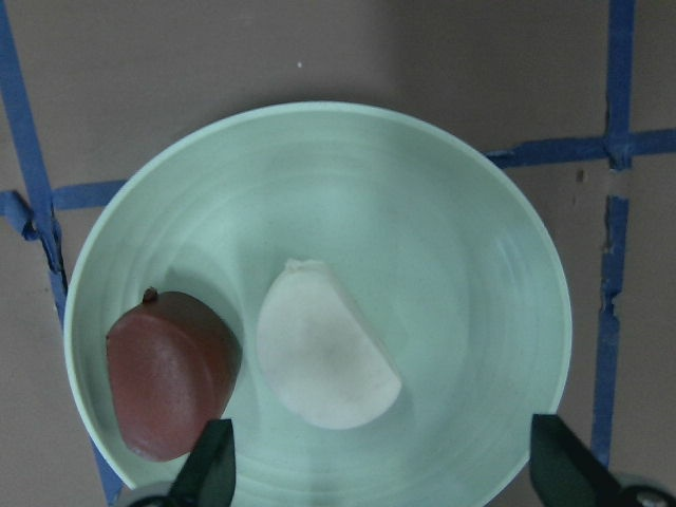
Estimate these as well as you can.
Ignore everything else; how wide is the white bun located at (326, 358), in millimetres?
43
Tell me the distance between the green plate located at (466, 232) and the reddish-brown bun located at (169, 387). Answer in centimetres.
12.9
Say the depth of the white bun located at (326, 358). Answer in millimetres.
185
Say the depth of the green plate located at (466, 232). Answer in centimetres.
20.0
